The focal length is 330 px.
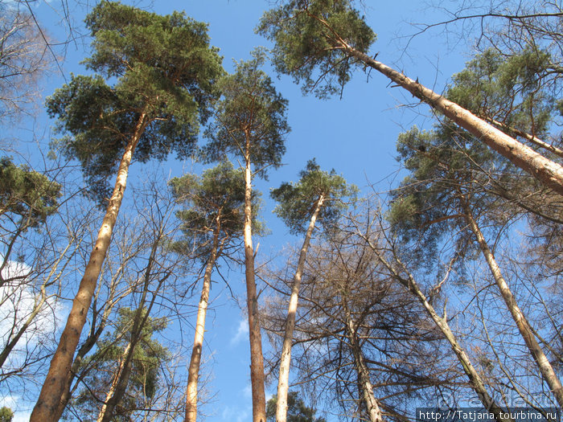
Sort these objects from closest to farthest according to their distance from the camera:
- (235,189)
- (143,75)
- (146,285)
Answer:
(146,285), (143,75), (235,189)

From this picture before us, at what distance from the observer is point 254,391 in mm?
4922

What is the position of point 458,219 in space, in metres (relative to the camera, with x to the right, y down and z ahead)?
(5.35, 0.24, 9.93)

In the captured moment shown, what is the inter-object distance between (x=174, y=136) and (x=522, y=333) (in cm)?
898

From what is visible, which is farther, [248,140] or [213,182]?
[213,182]

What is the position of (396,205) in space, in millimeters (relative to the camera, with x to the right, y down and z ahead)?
(3438, -168, 9758)

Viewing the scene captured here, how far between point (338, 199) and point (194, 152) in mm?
4511

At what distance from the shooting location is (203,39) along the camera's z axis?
29.1 ft

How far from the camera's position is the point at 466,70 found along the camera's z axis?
35.3 feet

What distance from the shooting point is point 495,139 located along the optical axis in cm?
360

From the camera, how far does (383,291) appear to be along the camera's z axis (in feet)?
22.6

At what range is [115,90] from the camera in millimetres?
8070

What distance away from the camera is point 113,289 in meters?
4.30

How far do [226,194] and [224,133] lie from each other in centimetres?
227

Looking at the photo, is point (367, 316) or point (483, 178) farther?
point (367, 316)

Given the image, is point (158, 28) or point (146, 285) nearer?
point (146, 285)

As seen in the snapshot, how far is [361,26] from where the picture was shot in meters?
8.18

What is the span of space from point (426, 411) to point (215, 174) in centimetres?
870

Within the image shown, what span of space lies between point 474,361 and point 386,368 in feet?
7.26

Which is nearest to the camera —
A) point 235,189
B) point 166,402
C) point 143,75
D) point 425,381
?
point 166,402

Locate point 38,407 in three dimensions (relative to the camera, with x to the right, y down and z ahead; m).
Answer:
(-2.71, 2.19, 3.65)

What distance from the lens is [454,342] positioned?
518 cm

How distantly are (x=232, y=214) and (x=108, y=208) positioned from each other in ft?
16.3
